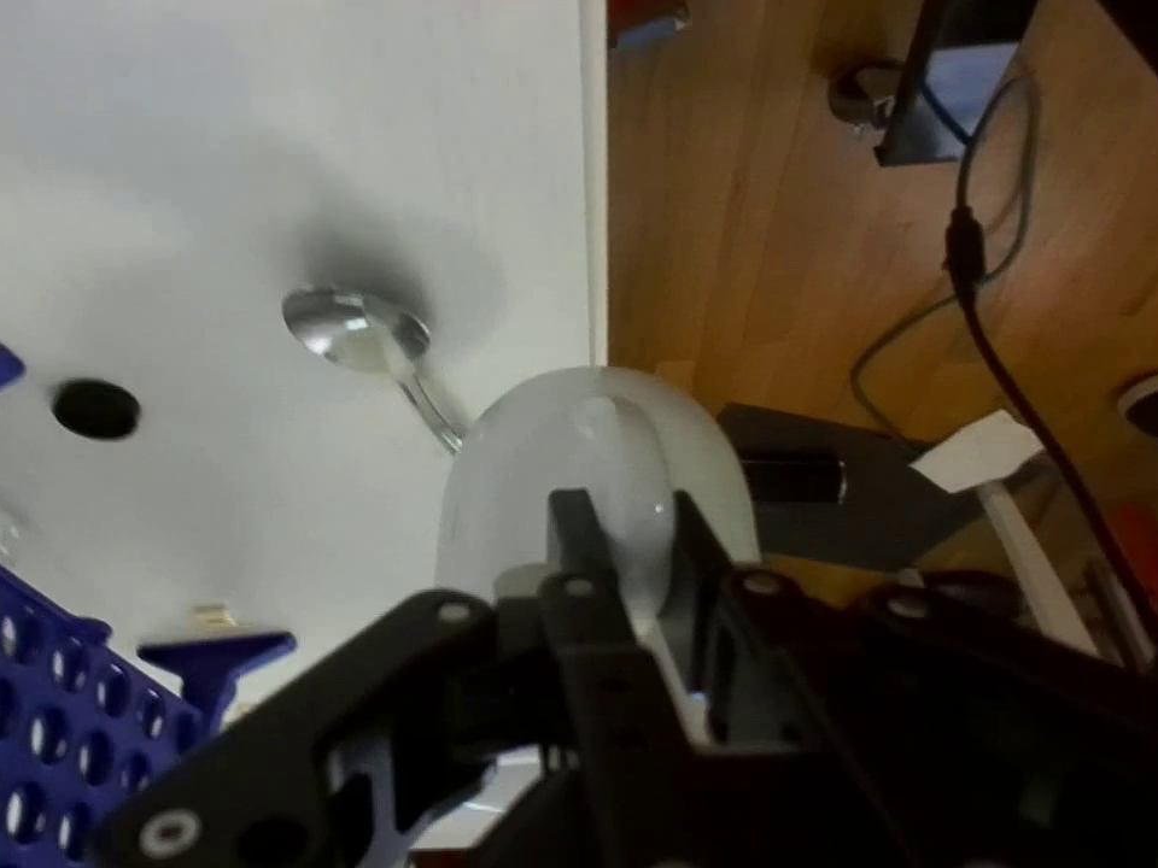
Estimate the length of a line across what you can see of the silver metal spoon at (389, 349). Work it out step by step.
Physical size ~ 2.5 cm
Edge pixels: (372, 373), (414, 316)
Size in pixels = sqrt((414 - 372)**2 + (373 - 316)**2) = 71 px
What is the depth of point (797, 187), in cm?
100.8
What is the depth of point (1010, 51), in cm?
73.5
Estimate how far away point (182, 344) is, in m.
0.317
